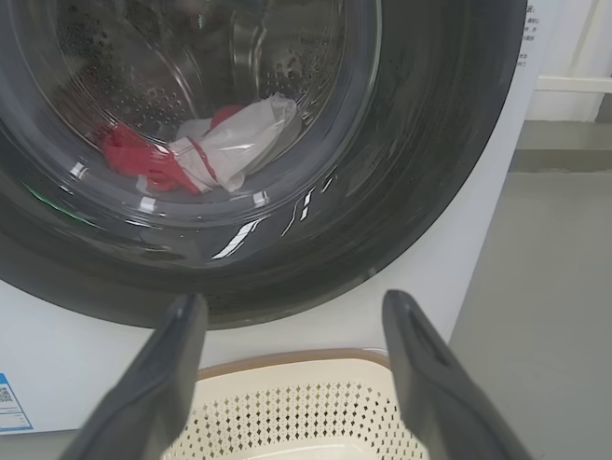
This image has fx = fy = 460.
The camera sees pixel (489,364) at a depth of 0.717m.
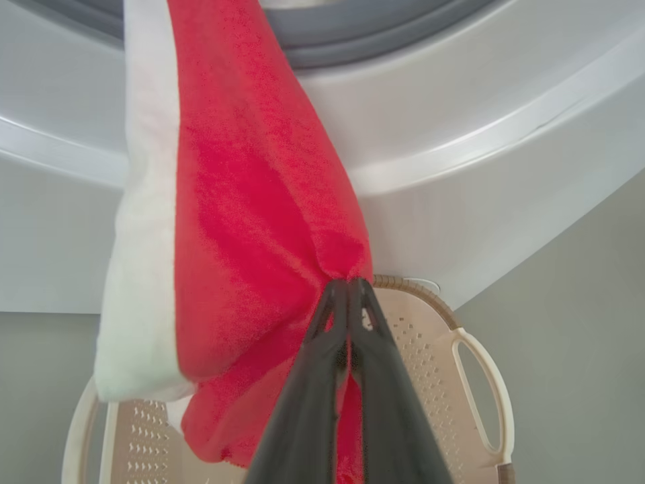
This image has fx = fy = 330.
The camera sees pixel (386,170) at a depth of 0.210m.
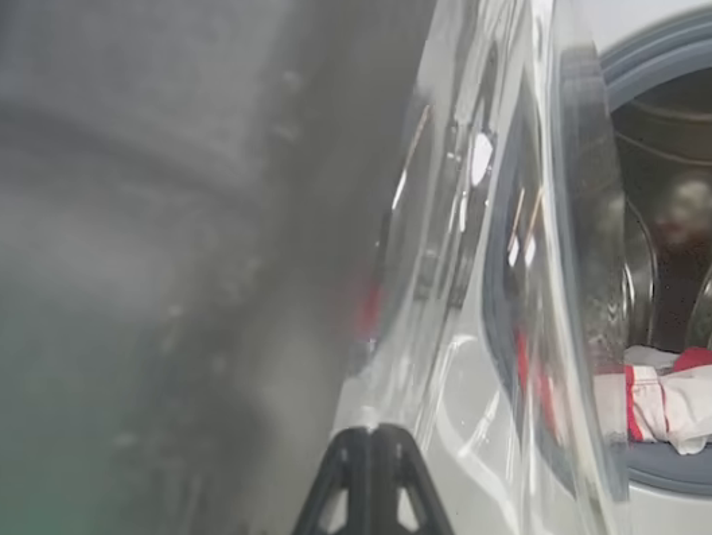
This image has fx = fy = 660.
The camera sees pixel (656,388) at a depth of 0.541m.
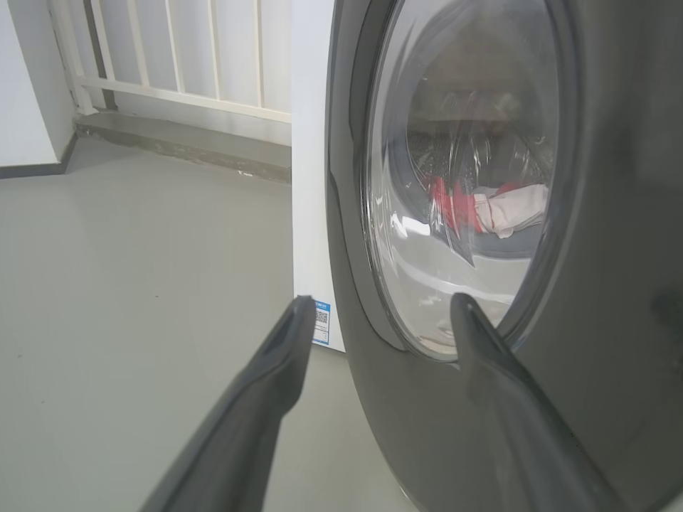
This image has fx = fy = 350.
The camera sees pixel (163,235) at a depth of 1.114m.
